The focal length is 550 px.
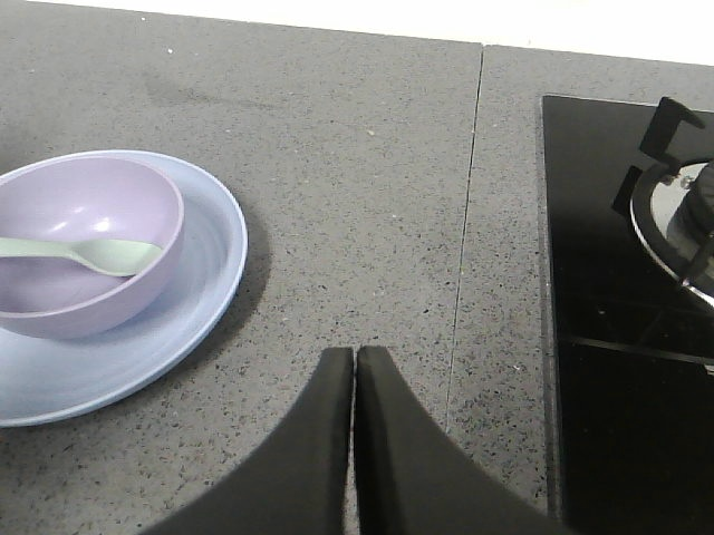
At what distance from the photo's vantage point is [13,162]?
47.6 centimetres

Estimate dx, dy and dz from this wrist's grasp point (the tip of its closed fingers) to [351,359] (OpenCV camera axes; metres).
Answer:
(-0.001, -0.008, -0.008)

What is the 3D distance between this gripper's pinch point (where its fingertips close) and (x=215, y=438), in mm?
208

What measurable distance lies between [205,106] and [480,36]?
0.312 m

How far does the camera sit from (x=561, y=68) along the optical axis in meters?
0.590

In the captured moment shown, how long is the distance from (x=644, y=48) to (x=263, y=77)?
1.324ft

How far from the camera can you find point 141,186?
379 mm

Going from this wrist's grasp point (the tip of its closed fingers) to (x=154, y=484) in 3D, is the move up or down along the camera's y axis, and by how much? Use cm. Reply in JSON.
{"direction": "down", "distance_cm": 8.9}

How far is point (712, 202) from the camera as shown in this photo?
0.381 m

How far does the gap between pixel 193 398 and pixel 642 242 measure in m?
0.324

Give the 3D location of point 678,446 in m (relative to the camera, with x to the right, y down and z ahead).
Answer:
(0.170, 0.104, 0.293)

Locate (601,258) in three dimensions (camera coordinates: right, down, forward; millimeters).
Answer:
(173, 5, 391)

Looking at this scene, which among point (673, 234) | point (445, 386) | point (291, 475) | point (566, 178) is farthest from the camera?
point (566, 178)

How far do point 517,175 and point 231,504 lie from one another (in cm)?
43.6

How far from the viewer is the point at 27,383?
310 millimetres

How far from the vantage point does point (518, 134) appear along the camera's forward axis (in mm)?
505

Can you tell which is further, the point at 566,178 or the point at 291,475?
the point at 566,178

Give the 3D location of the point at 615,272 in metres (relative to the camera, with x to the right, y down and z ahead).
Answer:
(0.178, 0.015, 0.381)

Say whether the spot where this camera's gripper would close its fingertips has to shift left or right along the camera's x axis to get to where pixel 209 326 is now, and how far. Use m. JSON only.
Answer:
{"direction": "left", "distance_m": 0.084}

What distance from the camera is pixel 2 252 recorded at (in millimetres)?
321

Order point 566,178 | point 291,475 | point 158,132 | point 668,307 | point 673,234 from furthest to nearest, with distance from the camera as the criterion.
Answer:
point 158,132, point 566,178, point 673,234, point 668,307, point 291,475

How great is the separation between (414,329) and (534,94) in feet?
1.052

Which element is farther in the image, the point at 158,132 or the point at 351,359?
the point at 158,132

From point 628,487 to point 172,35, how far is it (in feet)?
2.084

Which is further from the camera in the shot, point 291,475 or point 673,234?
point 673,234

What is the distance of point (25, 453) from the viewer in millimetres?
294

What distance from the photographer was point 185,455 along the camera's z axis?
0.962 ft
